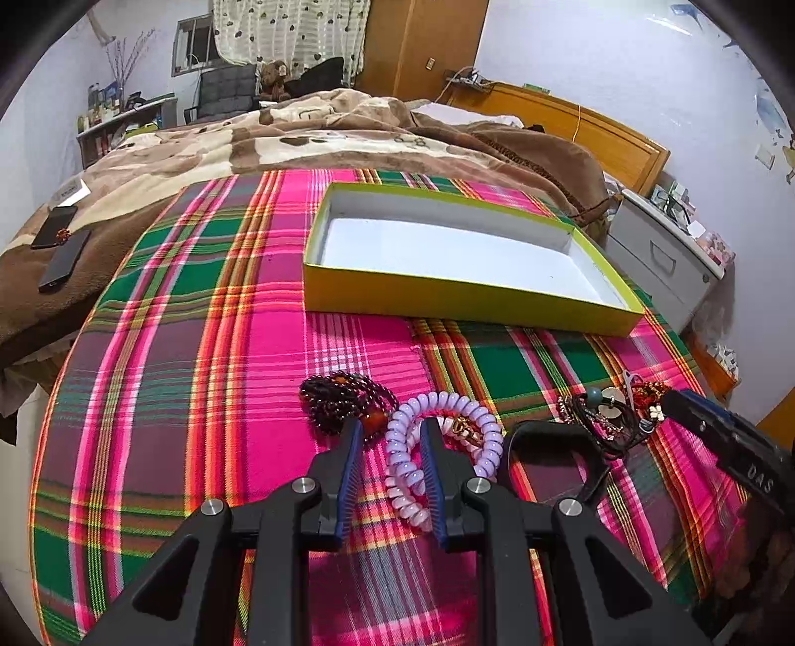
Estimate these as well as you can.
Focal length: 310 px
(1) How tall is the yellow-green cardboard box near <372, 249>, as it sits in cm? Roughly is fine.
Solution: 3 centimetres
